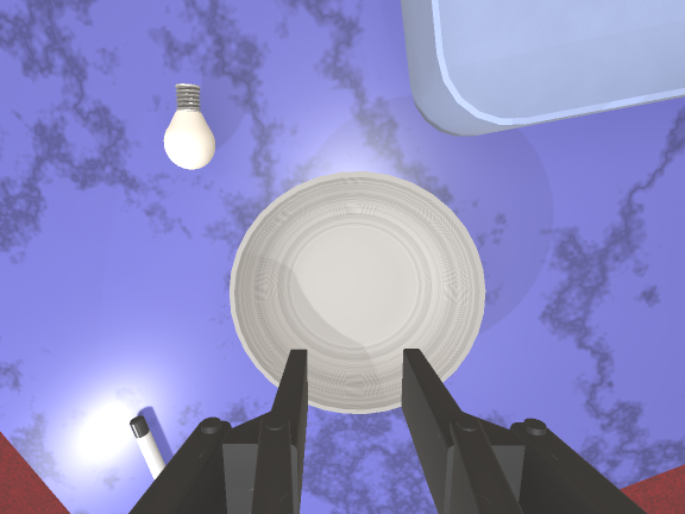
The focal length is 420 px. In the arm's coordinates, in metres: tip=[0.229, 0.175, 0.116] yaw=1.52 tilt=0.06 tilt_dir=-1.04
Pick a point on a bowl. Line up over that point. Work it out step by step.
Bowl: at (357, 287)
Going straight down, the gripper lands at: (351, 283)
Gap right in the image ≈ 0.004 m
Gap up in the image ≈ -0.002 m
Image right, in the arm's axes = (cos(yaw), sin(yaw)) = (cos(1.52), sin(1.52)) = (0.051, 0.999)
Image up, in the arm's axes = (-sin(yaw), cos(yaw)) = (-0.999, 0.051)
Move = gap right × image right + gap up × image up = 0.004 × (0.051, 0.999) + (-0.002) × (-0.999, 0.051) = (0.002, 0.004) m
Goal = tip + move = (0.229, 0.175) + (0.002, 0.004) = (0.231, 0.179) m
Distance to move = √(0.002² + 0.004²) = 0.004 m
Already lined up (within 0.02 m)? 0.004 < 0.02, so yes
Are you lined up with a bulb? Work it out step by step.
Bulb: at (189, 131)
Going straight down, the gripper lands at: (351, 283)
Gap right in the image ≈ -0.089 m
Gap up in the image ≈ 0.093 m
Image right, in the arm's axes = (cos(yaw), sin(yaw)) = (cos(1.52), sin(1.52)) = (0.051, 0.999)
Image up, in the arm's axes = (-sin(yaw), cos(yaw)) = (-0.999, 0.051)
Move = gap right × image right + gap up × image up = -0.089 × (0.051, 0.999) + 0.093 × (-0.999, 0.051) = (-0.097, -0.084) m
Goal = tip + move = (0.229, 0.175) + (-0.097, -0.084) = (0.132, 0.091) m
Distance to move = √((-0.097)² + (-0.084)²) = 0.128 m
Lined up (within 0.02 m)? 0.128 ≥ 0.02, so no
